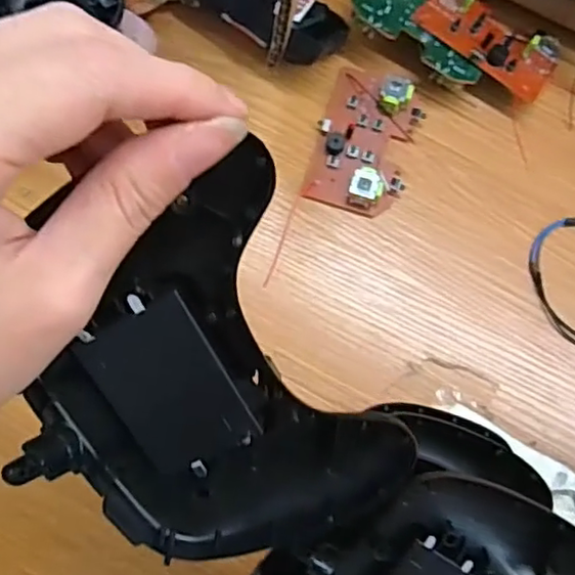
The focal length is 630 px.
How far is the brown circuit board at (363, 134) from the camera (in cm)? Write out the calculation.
Opposite edges: (388, 72), (347, 211)
Real size ~ 8.9 cm
Apparent size = sqrt((388 - 347)**2 + (211 - 72)**2) = 145 px
Depth = focal length * real size / apparent size = 630 * 8.9 / 145 = 38.7 cm
